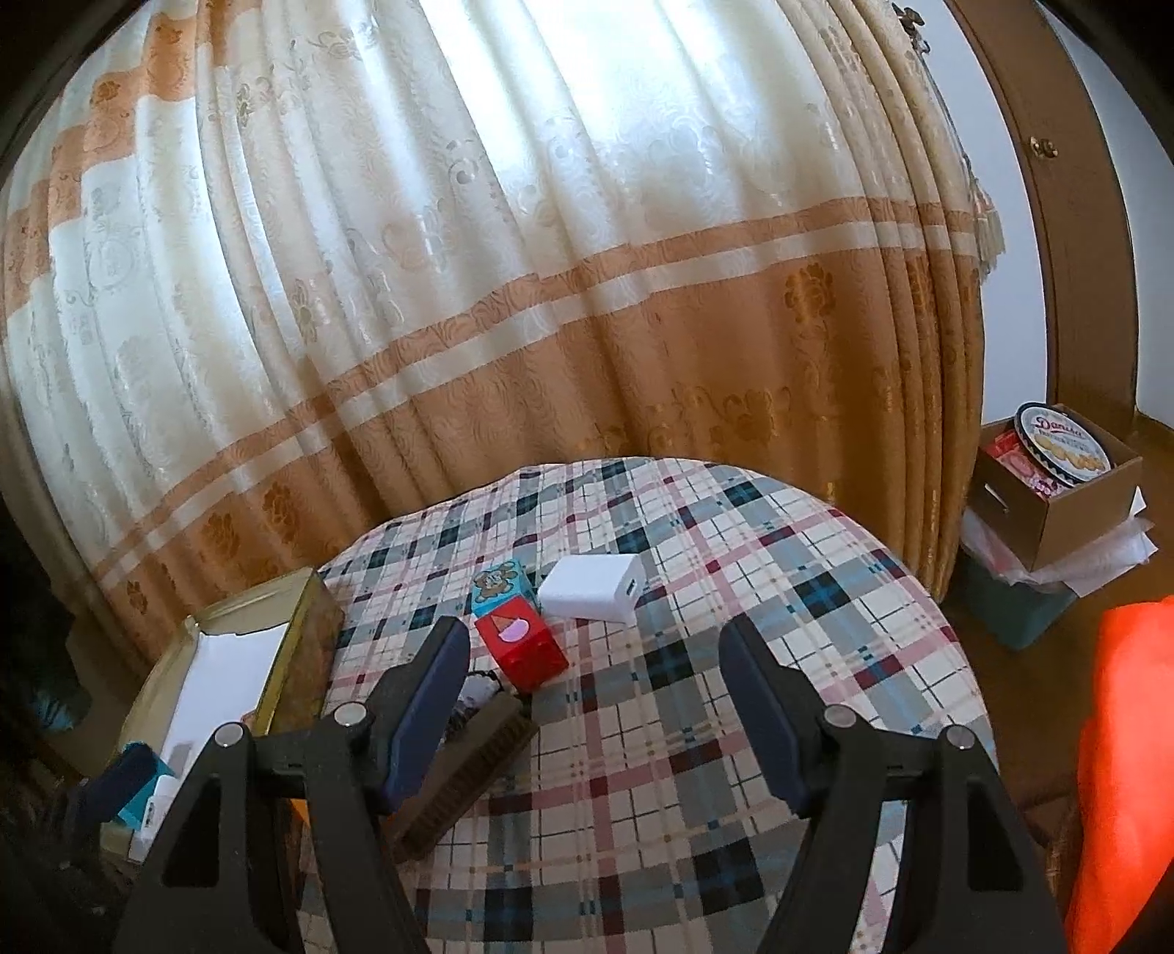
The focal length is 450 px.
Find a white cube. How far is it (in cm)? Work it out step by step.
Pixel: (585, 584)
Endpoints: (544, 581), (642, 590)
Apparent span = √((642 - 544)² + (590 - 581)²) = 98 px
Actual span ≈ 5.8 cm
Distance from the camera = focal length × actual span / apparent span = 450 × 5.8 / 98 = 26.6 cm
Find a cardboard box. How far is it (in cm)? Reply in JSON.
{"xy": [315, 627], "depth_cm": 29.2}
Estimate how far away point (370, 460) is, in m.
0.513
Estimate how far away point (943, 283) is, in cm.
41.1
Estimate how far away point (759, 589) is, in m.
0.219
